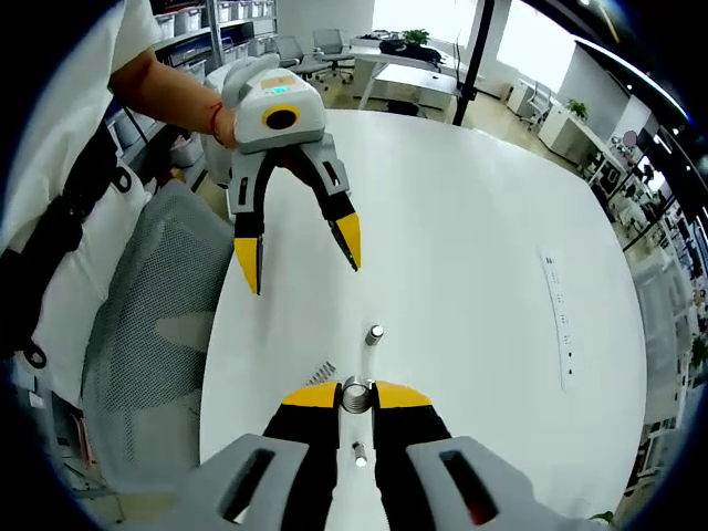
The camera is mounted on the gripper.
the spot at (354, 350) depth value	28.3 cm
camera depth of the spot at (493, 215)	40.5 cm
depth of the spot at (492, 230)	38.6 cm
